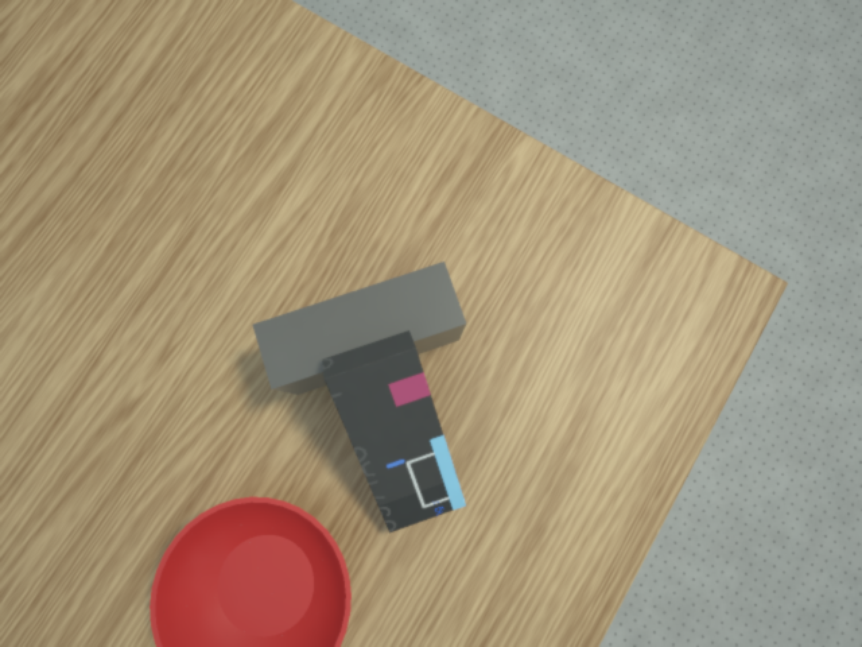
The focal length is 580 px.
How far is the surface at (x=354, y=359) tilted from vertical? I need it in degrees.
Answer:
38
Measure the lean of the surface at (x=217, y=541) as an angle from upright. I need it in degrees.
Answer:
44
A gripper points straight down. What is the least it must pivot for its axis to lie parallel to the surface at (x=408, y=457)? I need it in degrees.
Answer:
52
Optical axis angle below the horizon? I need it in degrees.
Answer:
81
